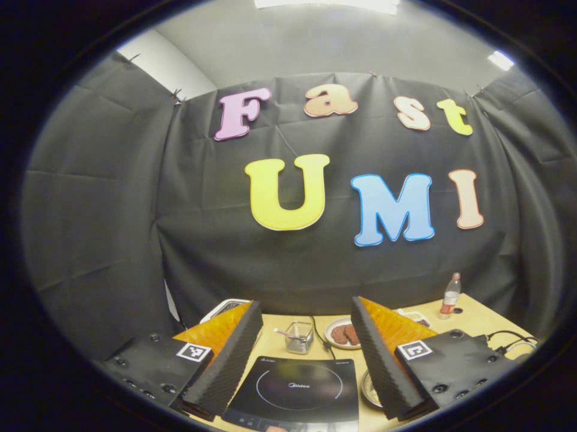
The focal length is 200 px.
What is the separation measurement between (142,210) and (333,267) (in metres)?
0.968

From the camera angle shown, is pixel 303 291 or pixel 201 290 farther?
pixel 201 290

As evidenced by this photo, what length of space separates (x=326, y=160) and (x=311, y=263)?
50.5 cm

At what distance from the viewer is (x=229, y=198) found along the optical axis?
847 millimetres

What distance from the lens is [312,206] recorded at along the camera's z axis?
0.783m

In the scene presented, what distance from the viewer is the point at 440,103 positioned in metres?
0.663

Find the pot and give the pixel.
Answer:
(369, 390)

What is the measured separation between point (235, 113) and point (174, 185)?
548mm

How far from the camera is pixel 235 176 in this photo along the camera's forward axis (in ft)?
2.789

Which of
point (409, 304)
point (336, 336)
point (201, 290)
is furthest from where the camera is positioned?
point (201, 290)

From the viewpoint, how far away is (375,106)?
2.466 feet

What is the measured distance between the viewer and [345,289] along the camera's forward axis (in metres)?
0.751

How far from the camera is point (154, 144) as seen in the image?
0.836 meters

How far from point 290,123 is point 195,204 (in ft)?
2.123

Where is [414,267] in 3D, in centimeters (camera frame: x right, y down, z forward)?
(55.5, 26.4, 69.1)

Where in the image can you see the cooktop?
(296, 390)

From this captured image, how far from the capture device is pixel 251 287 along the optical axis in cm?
82.8

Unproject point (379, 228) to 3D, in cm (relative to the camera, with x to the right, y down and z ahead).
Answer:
(38.2, 5.9, 74.3)

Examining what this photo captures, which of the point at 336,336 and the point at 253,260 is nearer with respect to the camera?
the point at 336,336
